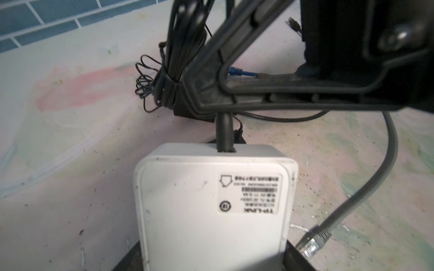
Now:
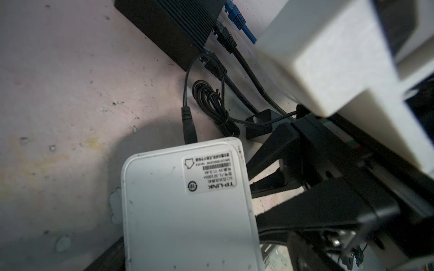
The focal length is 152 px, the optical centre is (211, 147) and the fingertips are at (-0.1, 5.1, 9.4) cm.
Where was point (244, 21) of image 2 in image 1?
[241, 70]
